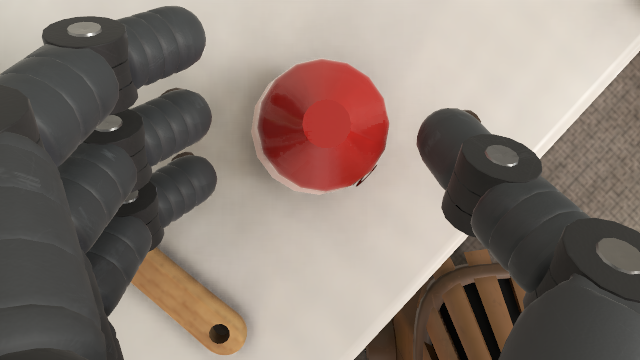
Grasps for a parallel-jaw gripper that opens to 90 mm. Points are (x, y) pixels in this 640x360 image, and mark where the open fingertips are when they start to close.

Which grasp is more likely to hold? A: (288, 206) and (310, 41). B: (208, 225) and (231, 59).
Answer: A

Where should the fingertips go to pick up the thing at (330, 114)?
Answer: [[271, 45], [366, 207]]

